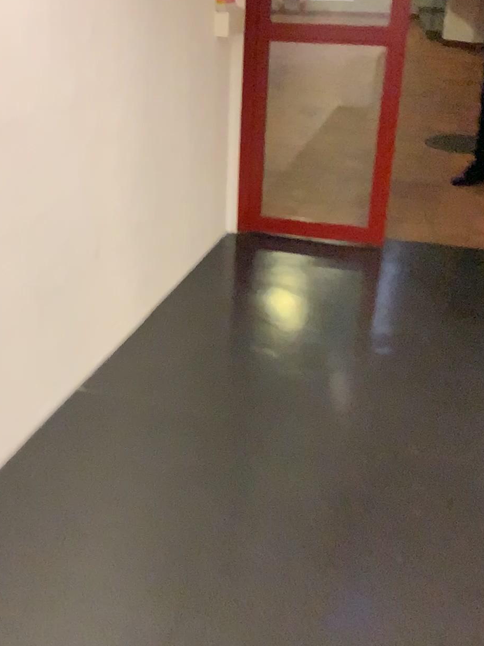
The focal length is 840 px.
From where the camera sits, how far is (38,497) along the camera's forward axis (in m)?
2.43

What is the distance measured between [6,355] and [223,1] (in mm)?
2358

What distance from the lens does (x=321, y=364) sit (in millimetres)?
3288

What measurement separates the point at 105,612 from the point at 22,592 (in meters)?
0.22

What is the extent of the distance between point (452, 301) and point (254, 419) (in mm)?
1405

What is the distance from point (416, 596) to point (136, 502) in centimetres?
81

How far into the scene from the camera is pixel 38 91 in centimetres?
242

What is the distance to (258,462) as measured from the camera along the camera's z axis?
8.69 ft

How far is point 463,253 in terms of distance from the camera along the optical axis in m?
4.42

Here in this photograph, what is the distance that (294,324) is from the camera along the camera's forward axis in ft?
11.8

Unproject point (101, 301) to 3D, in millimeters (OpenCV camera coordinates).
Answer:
(-528, -83, 3134)

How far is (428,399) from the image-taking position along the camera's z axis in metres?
3.06

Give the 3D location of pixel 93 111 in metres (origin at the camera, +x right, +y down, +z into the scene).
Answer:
(-0.50, -0.72, 2.81)

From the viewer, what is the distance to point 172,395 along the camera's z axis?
3.01 m

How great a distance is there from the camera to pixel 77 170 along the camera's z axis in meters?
2.77

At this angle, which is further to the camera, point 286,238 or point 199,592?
point 286,238

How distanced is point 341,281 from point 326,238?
52 centimetres

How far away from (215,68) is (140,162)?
1.04 m

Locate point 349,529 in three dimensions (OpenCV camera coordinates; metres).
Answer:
(0.30, 0.57, 2.36)
